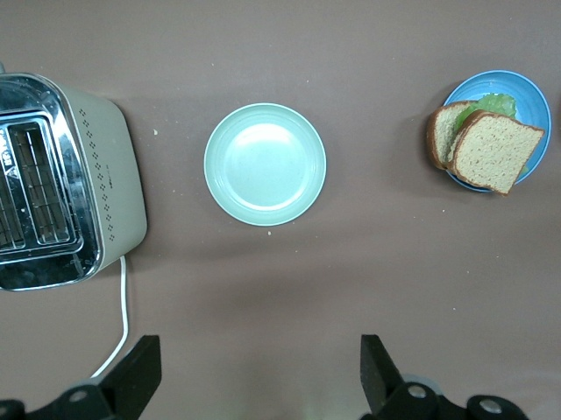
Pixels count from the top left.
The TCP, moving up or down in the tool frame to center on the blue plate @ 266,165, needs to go 106 millimetres up.
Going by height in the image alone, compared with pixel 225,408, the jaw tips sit higher.
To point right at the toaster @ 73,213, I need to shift 236 millimetres left and 42 millimetres up.
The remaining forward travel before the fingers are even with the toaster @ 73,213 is 235 millimetres.
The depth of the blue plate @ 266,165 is 570 millimetres.
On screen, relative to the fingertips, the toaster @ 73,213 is higher.
